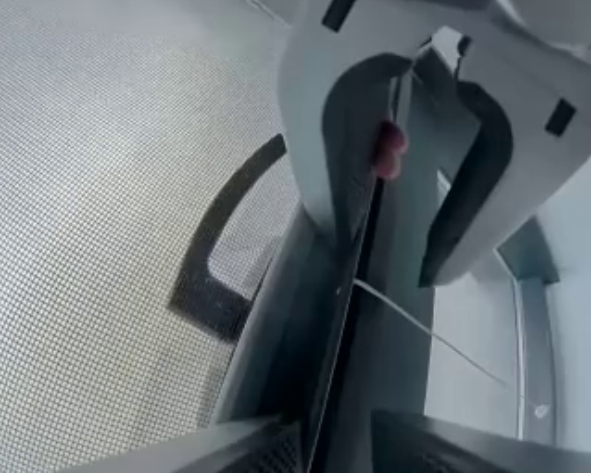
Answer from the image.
[request] distance camera the bar seen at column 297, row 314
Reply in plain English.
[reply] The bar seen at column 297, row 314 sits about 10.7 centimeters away.
[request] Say the depth of pixel column 334, row 236. Reply in plain English.
[reply] I'd estimate 12.1 centimeters.
[request] Estimate depth: pixel column 553, row 164. Reply in plain English.
[reply] Roughly 6.3 centimeters from the viewpoint.
[request] Estimate the distance from the camera to pixel column 540, row 414. Reply in plain English.
[reply] Depth: 40.4 centimeters.
